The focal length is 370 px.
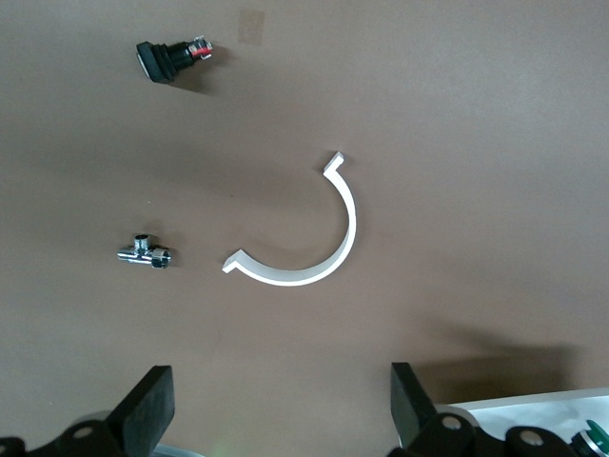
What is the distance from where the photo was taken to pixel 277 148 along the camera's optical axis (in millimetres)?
398

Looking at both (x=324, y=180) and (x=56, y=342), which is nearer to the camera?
(x=324, y=180)

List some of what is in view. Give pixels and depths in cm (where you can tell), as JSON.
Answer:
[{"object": "small metal fitting", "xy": [145, 252], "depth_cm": 44.5}, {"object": "red band", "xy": [203, 51]}]

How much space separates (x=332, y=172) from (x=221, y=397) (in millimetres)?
391

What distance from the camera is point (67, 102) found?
1.288 feet

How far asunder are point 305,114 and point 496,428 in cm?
47.0

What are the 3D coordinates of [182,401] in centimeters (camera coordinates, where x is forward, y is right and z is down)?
(56.8, -19.4, 26.1)

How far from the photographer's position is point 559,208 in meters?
0.40

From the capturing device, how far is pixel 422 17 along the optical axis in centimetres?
33.8

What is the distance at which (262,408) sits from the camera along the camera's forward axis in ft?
1.85

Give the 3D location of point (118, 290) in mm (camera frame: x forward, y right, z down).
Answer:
(490, -252, 78)

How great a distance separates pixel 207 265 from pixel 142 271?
9.0 centimetres

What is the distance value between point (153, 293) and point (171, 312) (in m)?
0.04

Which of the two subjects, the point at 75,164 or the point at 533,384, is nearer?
the point at 75,164

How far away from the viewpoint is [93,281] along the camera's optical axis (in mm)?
487

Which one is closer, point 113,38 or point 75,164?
point 113,38

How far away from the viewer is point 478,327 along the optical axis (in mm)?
472

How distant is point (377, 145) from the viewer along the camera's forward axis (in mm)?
389
